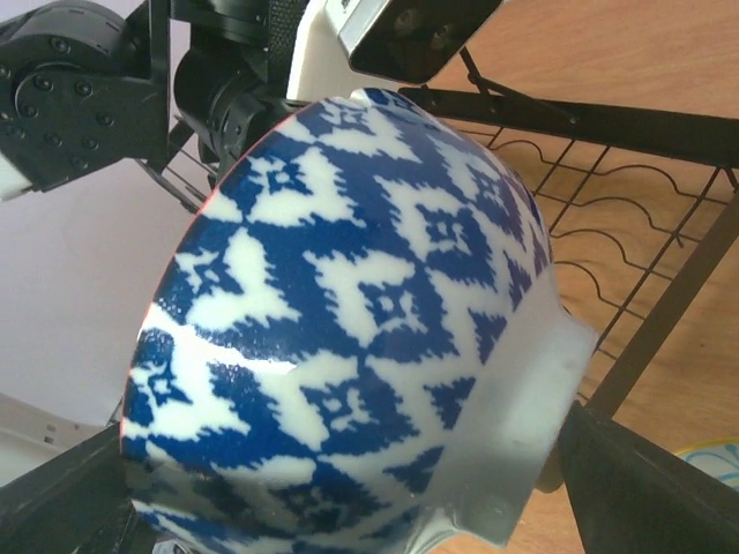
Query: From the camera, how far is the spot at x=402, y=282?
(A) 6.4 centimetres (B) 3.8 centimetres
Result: A
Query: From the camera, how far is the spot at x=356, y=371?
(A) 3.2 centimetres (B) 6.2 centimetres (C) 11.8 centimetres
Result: B
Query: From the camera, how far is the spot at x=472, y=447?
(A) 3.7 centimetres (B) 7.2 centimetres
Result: B
